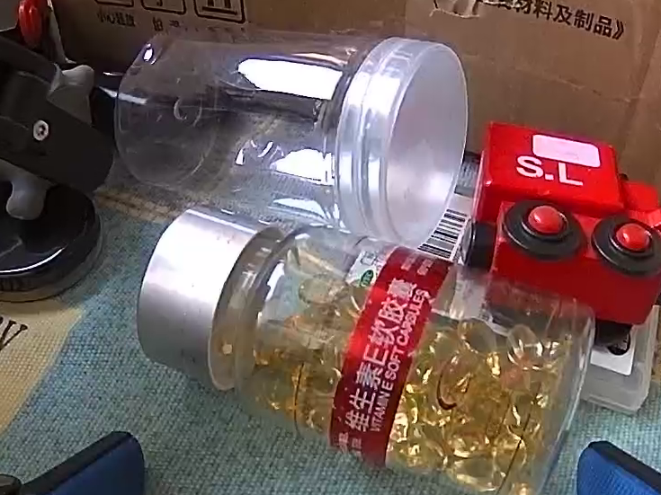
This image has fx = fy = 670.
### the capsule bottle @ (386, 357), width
Approximately 1.8 in.

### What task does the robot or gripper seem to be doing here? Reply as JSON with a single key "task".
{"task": "possibly getting ready to pick up one of the items in front of the open gripper, though the exact task isn't clear"}

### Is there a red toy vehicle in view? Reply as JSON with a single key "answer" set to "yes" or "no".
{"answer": "yes"}

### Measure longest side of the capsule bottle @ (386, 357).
Approximately 3.5 in.

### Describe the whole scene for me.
Two clear containers lie on their sides on a patterned cloth: an empty one with a whitish lid, and one with a silver cap and a red label that holds golden soft capsules. A red toy vehicle with black wheels sits to the right, and part of a black device is at the left. Cardboard with printed Chinese text stands behind them, and dark blue gripper tips show at the bottom corners.

